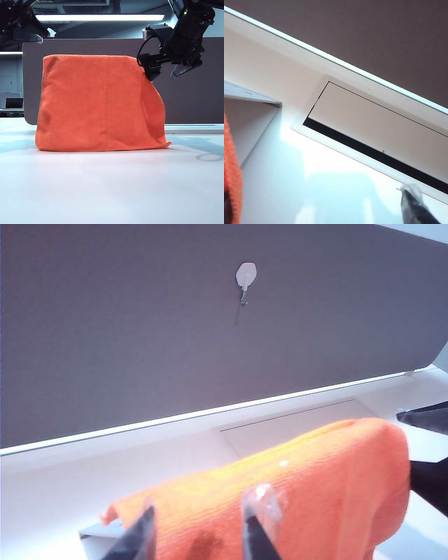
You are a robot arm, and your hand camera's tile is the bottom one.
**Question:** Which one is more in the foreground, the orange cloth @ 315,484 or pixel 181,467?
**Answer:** orange cloth @ 315,484

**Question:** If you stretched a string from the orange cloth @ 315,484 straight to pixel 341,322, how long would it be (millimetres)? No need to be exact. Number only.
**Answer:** 453

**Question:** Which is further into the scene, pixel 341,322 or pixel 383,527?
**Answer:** pixel 341,322

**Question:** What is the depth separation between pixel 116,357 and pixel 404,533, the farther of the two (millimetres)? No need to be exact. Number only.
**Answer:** 64

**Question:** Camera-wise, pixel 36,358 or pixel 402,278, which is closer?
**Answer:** pixel 36,358

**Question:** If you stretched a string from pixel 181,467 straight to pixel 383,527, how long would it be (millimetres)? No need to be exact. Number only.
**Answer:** 264

